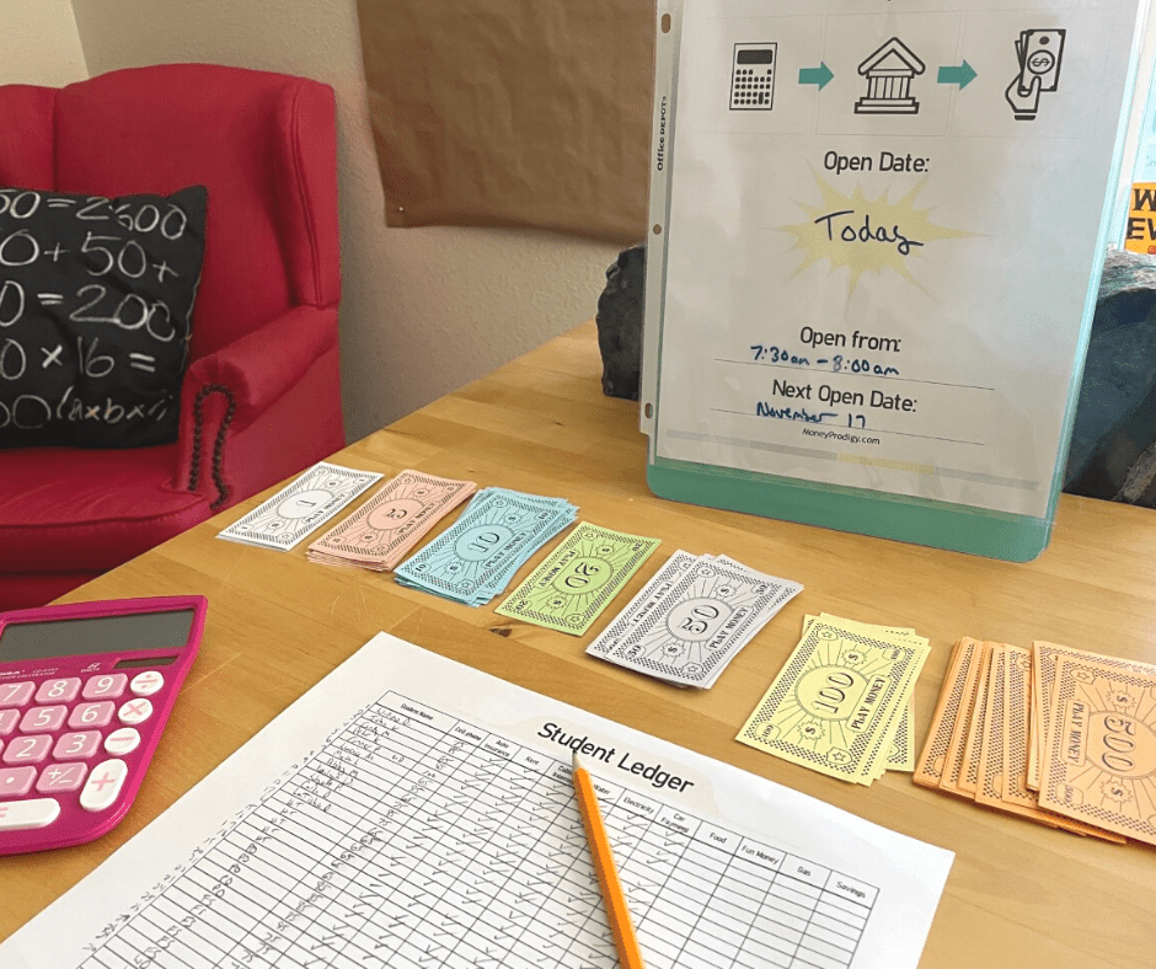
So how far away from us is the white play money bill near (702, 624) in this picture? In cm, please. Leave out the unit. 70.4
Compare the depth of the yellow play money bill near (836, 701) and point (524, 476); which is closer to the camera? yellow play money bill near (836, 701)
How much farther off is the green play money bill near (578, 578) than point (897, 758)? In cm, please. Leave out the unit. 12.5
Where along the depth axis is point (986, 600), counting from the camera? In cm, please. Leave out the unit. 71.7
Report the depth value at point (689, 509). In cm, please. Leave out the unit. 80.8
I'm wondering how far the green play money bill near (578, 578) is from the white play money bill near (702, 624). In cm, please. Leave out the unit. 7.9
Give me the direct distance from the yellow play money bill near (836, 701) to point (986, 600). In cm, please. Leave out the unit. 12.0
